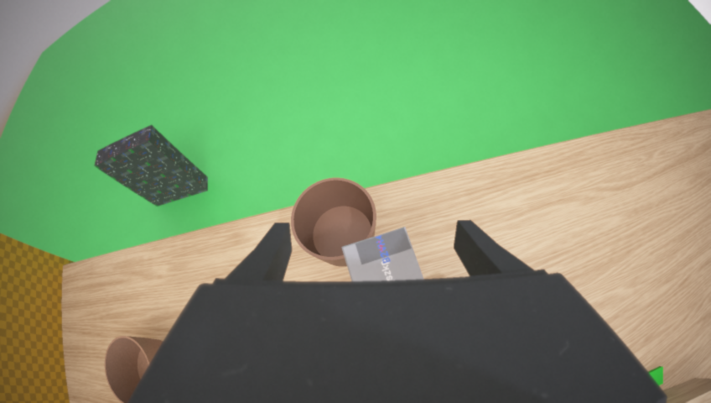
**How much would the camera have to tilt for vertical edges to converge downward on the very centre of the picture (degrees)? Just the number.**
23

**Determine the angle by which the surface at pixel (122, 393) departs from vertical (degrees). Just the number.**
1

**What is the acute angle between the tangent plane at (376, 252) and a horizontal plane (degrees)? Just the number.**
0

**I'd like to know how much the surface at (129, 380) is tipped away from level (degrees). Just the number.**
87

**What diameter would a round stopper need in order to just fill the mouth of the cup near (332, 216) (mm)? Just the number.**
61

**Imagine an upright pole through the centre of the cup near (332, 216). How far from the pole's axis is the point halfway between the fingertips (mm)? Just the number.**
57

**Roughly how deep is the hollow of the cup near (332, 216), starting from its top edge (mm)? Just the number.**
46

